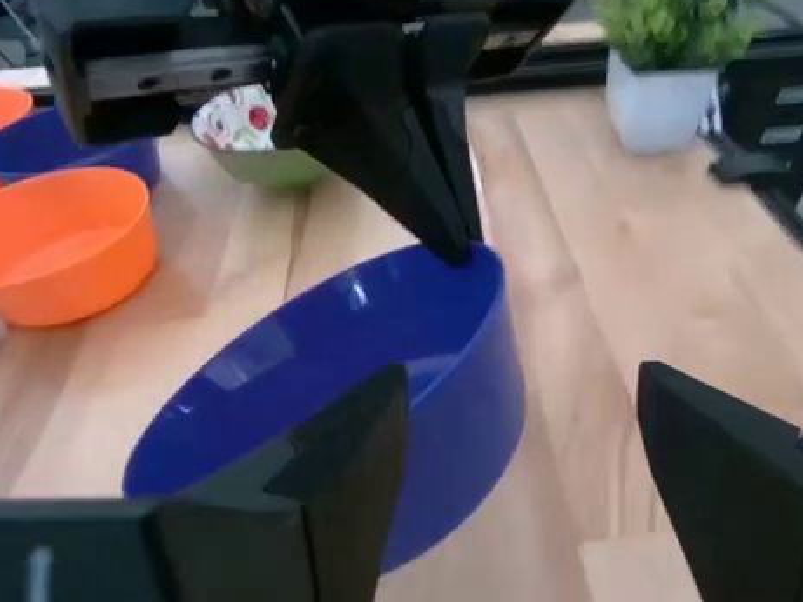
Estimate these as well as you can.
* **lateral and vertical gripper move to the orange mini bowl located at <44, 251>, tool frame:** 31 centimeters to the left / 5 centimeters down
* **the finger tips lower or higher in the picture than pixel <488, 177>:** lower
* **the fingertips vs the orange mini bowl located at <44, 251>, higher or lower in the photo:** lower
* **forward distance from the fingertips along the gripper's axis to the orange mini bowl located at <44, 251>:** 27 centimeters
